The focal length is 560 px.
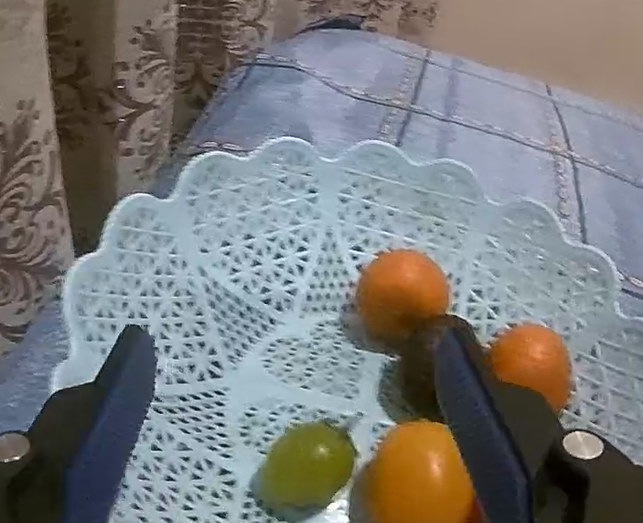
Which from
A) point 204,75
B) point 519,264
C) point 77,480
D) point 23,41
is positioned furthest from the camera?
point 204,75

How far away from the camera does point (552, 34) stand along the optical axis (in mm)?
1015

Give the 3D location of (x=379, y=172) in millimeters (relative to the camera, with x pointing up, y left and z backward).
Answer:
(41, -27, -256)

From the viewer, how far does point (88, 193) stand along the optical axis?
307mm

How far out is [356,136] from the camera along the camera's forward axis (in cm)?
35.6

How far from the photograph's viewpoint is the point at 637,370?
19.0cm

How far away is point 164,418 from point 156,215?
7.5cm

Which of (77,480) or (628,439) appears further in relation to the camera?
(628,439)

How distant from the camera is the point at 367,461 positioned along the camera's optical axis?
0.644ft

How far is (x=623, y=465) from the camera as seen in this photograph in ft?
0.24

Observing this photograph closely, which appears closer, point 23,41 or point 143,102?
point 23,41

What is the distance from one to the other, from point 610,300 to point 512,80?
0.35 m

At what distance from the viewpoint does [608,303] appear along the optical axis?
0.21 meters

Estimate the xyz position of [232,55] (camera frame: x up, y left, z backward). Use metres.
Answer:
(0.159, 0.068, -0.412)

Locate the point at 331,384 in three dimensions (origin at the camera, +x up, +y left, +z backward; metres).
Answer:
(-0.049, -0.004, -0.220)

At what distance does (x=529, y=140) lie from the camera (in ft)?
1.28

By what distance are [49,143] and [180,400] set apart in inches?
4.50

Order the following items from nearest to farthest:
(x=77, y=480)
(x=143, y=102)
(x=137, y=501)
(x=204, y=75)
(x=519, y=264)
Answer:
(x=77, y=480) → (x=137, y=501) → (x=519, y=264) → (x=143, y=102) → (x=204, y=75)

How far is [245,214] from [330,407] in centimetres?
8.8

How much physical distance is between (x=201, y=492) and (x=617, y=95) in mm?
1172

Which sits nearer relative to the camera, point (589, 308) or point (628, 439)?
point (628, 439)

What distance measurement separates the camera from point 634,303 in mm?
282

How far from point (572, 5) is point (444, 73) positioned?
71.5 centimetres
